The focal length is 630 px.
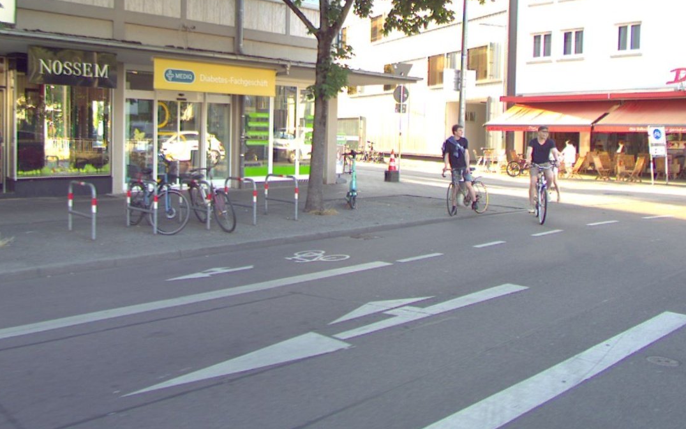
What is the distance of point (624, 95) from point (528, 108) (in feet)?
13.2

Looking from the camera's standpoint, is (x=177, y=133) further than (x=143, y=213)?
Yes

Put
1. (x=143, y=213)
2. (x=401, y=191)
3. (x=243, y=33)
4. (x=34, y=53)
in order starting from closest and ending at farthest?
(x=143, y=213) → (x=34, y=53) → (x=243, y=33) → (x=401, y=191)

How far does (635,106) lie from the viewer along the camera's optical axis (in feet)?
96.0

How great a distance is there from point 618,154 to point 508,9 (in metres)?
9.28

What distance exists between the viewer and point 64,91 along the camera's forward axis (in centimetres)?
1664

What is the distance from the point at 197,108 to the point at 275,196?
3.37 meters

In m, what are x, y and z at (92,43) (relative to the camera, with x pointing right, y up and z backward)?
(-4.85, 3.17, -11.48)

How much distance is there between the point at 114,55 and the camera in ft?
39.4

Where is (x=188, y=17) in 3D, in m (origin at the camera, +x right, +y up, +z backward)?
(-3.84, 4.72, -15.11)

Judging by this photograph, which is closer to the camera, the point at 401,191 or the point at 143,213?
the point at 143,213

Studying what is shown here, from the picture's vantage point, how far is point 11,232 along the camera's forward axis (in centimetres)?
887

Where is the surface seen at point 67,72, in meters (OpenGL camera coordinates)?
(-5.27, 2.59, -11.32)

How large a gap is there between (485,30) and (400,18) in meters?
23.2

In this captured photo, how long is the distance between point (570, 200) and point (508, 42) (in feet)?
63.8

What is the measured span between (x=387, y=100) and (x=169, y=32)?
105 ft

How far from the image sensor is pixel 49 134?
13684 millimetres

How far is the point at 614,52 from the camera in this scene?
3089 cm

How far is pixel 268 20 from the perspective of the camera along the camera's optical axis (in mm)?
17083

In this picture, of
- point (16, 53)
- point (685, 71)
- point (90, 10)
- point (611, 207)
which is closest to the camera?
point (16, 53)

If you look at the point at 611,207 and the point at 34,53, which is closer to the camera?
the point at 34,53

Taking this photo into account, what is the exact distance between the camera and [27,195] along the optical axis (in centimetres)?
1258

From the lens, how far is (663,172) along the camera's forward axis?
28.2 metres
